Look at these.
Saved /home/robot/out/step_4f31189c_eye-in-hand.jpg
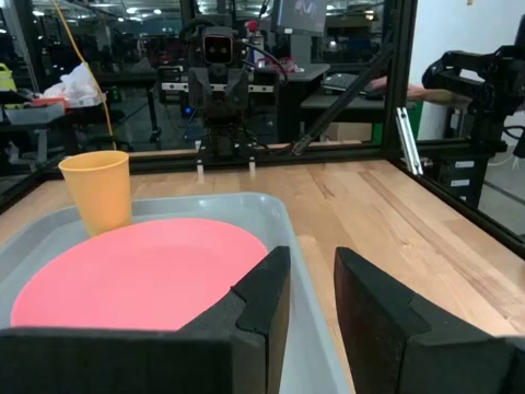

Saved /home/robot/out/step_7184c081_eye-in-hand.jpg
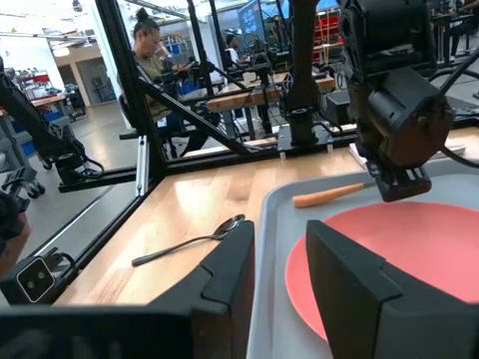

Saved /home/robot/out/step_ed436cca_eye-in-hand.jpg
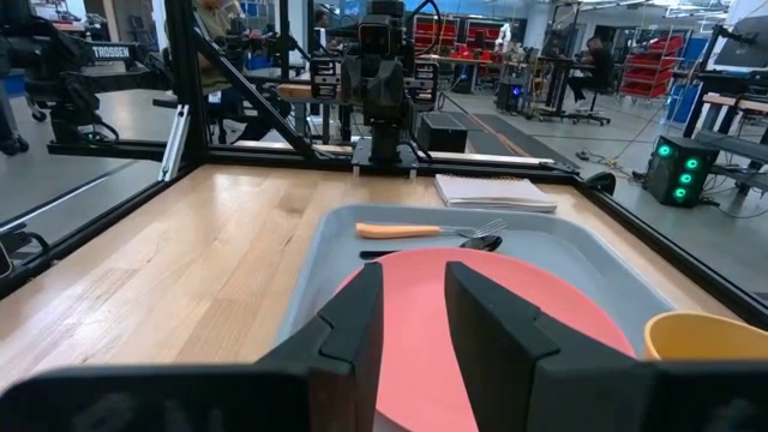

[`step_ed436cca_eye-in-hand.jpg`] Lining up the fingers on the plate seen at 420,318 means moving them two centimetres to the right and sixteen centimetres down.
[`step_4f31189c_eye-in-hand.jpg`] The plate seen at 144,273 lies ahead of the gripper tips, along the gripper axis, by twenty-five centimetres.
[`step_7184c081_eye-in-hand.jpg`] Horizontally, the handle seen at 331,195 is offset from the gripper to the right.
